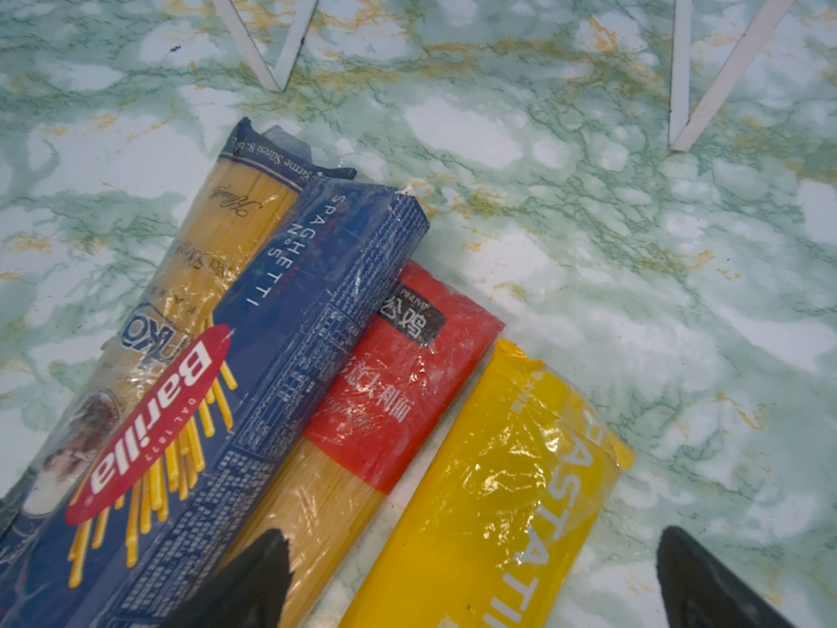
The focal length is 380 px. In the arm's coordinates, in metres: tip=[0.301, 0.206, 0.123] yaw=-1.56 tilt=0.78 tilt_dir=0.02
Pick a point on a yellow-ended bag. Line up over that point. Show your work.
Yellow-ended bag: at (450, 608)
Going straight down, the gripper lands at: (469, 508)
Error right in the image: about -0.007 m
Error up in the image: about -0.036 m
Image right, in the arm's axes = (cos(yaw), sin(yaw)) = (cos(-1.56), sin(-1.56)) = (0.011, -1.000)
Image up, in the arm's axes = (-sin(yaw), cos(yaw)) = (1.000, 0.011)
Move = error right * image right + error up * image up = -0.007 * (0.011, -1.000) + (-0.036) * (1.000, 0.011) = (-0.036, 0.007) m
Goal = tip + move = (0.301, 0.206) + (-0.036, 0.007) = (0.265, 0.213) m
Length of the move = sqrt((-0.036)^2 + 0.007^2) = 0.037 m
Lined up already (within 0.02 m)? 0.037 >= 0.02, so no
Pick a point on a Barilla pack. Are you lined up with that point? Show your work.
Barilla pack: at (132, 542)
Going straight down, the gripper lands at: (469, 508)
Error right in the image: about -0.118 m
Error up in the image: about -0.007 m
Image right, in the arm's axes = (cos(yaw), sin(yaw)) = (cos(-1.56), sin(-1.56)) = (0.011, -1.000)
Image up, in the arm's axes = (-sin(yaw), cos(yaw)) = (1.000, 0.011)
Move = error right * image right + error up * image up = -0.118 * (0.011, -1.000) + (-0.007) * (1.000, 0.011) = (-0.008, 0.118) m
Goal = tip + move = (0.301, 0.206) + (-0.008, 0.118) = (0.293, 0.324) m
Length of the move = sqrt((-0.008)^2 + 0.118^2) = 0.118 m
Lined up (within 0.02 m)? 0.118 >= 0.02, so no
